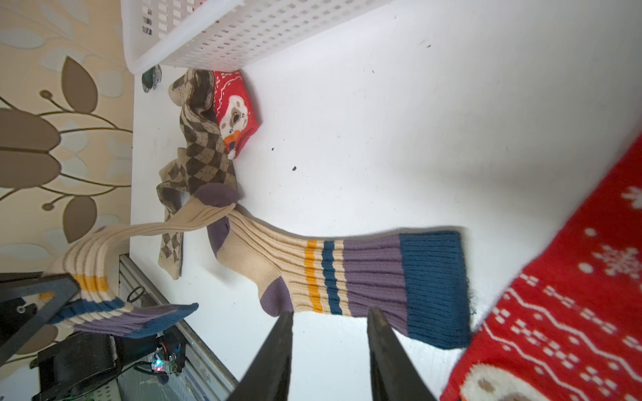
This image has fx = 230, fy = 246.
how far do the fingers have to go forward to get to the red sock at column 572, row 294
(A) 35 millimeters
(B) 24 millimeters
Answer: B
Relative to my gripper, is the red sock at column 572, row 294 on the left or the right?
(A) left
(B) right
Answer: B
